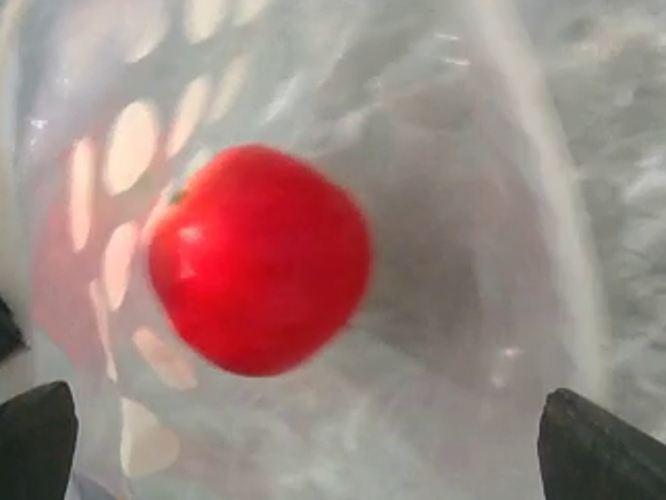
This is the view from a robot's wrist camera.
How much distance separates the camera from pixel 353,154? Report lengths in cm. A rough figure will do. Pixel 353,154 sits about 36 centimetres away.
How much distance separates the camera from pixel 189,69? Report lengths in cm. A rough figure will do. Pixel 189,69 sits about 44 centimetres away.
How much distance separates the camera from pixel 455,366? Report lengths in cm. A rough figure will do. Pixel 455,366 sits about 32 centimetres away.
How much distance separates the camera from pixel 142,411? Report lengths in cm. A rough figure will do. Pixel 142,411 sits about 47 centimetres away.
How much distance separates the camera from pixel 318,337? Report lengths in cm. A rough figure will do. Pixel 318,337 sits about 29 centimetres away.
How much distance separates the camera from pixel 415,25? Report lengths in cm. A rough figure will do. Pixel 415,25 sits about 34 centimetres away.
